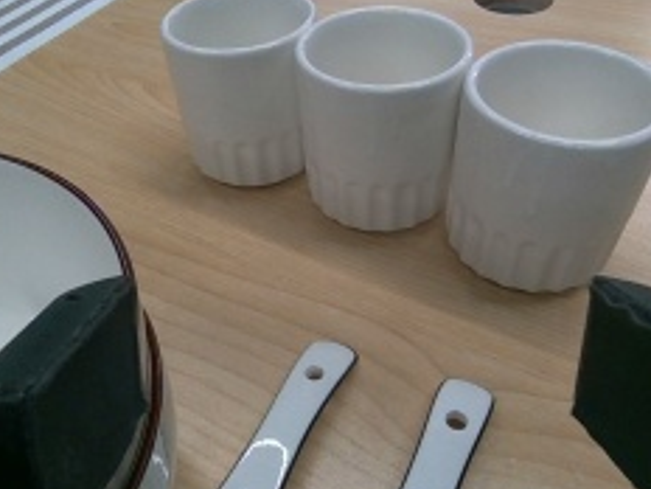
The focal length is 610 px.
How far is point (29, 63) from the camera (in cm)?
37.1
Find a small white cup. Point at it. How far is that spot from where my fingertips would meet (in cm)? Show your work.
Where the fingertips would meet: at (352, 312), depth ≈ 11.2 cm
Small white cup: at (568, 111), depth ≈ 22.1 cm
Forward = object depth - fingertip depth = 22.1 - 11.2 = 10.9 cm
Right of the fingertips ≈ 8.7 cm
Down from the fingertips ≈ -6.7 cm
Distance = sqrt(forward^2 + right^2 + down^2) = sqrt(10.9^2 + 8.7^2 + (-6.7)^2) = 15.5 cm
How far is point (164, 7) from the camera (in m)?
0.413
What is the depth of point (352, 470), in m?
0.183
